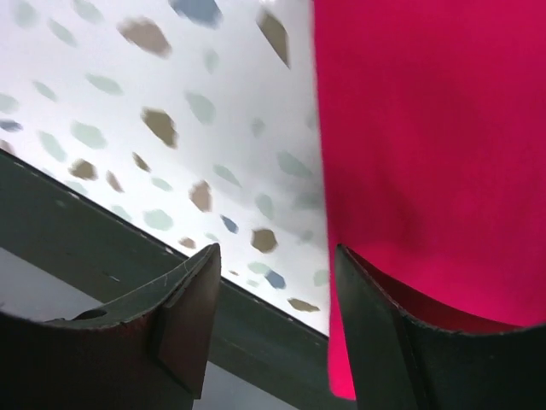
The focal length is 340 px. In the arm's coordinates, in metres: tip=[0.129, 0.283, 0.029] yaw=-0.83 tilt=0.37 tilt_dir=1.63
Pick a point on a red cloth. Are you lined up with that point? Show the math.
Red cloth: at (432, 84)
Going straight down, the gripper lands at: (290, 218)
Error right in the picture ≈ 0.049 m
Error up in the picture ≈ 0.070 m
Picture right, in the arm's axes = (cos(yaw), sin(yaw)) = (cos(-0.83), sin(-0.83)) = (0.675, -0.738)
Picture up, in the arm's axes = (-sin(yaw), cos(yaw)) = (0.738, 0.675)
Move = error right × picture right + error up × picture up = 0.049 × (0.675, -0.738) + 0.070 × (0.738, 0.675) = (0.085, 0.011) m
Target = tip + move = (0.129, 0.283) + (0.085, 0.011) = (0.214, 0.294) m
Distance to move = √(0.085² + 0.011²) = 0.086 m
Lined up (within 0.02 m)? 0.086 ≥ 0.02, so no
